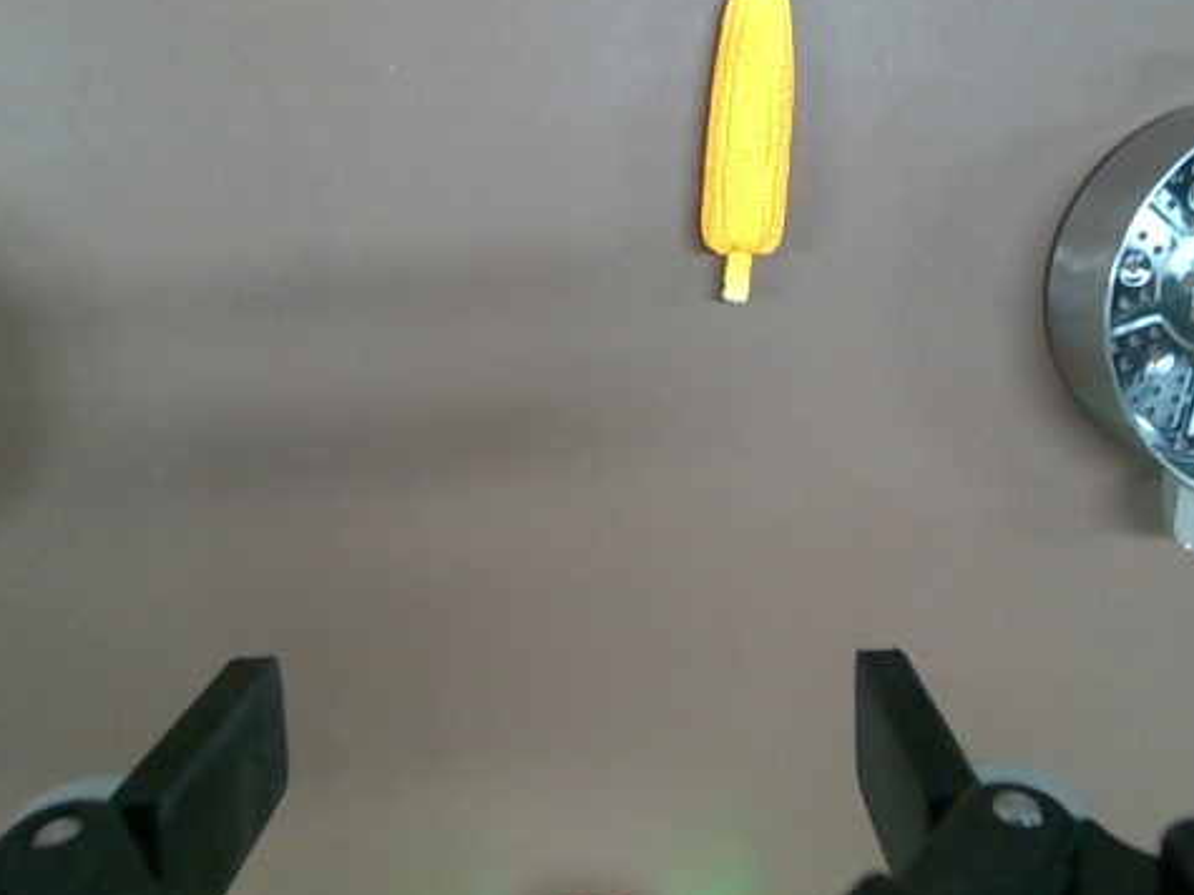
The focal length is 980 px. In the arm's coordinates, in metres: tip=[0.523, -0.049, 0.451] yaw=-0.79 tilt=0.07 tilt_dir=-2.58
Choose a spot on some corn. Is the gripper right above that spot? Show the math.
Corn: pixel (750, 99)
Spot straight below the gripper: (623, 276)
Error right in the picture ≈ 0.074 m
Error up in the picture ≈ 0.106 m
Picture right, in the arm's axes = (cos(yaw), sin(yaw)) = (cos(-0.79), sin(-0.79)) = (0.704, -0.710)
Picture up, in the arm's axes = (-sin(yaw), cos(yaw)) = (0.710, 0.704)
Move = error right · picture right + error up · picture up = 0.074 · (0.704, -0.710) + 0.106 · (0.710, 0.704) = (0.127, 0.022) m
New position = tip + move = (0.523, -0.049) + (0.127, 0.022) = (0.650, -0.027) m
Length of the move = √(0.127² + 0.022²) = 0.129 m
Lined up (within 0.02 m)? 0.129 ≥ 0.02, so no
